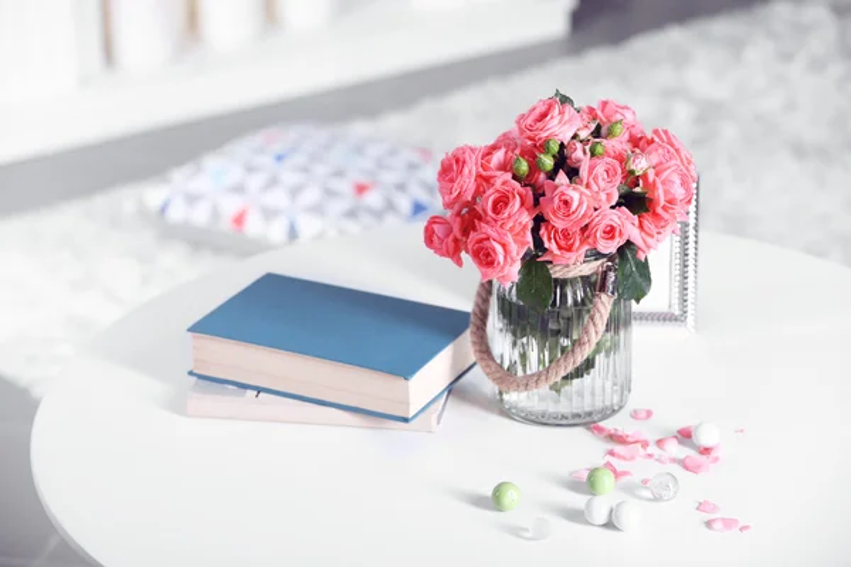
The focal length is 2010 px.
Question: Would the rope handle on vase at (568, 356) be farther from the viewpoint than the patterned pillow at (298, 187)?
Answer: no

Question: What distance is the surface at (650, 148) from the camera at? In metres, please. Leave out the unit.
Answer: 1.59

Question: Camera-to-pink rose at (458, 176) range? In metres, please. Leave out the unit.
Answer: 1.58

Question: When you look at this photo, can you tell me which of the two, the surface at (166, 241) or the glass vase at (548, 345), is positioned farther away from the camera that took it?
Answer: surface at (166, 241)

